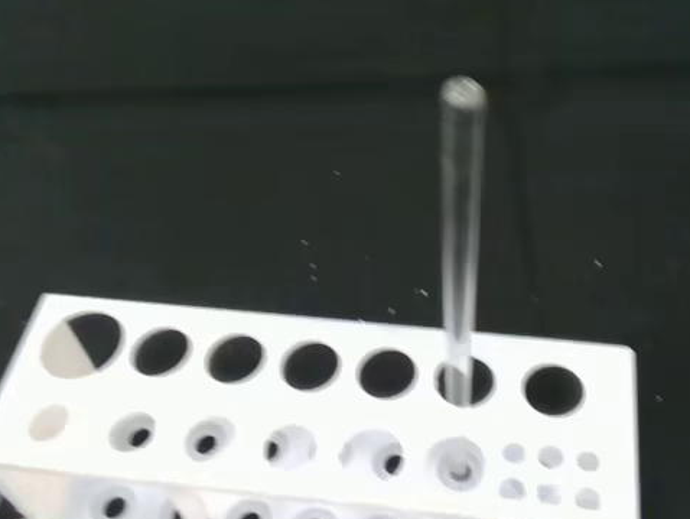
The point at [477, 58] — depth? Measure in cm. Around 54.7 centimeters
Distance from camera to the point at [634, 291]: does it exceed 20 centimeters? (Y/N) Y
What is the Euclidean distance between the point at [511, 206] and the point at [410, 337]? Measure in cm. Around 17.2 centimeters
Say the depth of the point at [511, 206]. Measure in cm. Around 47.5 centimeters
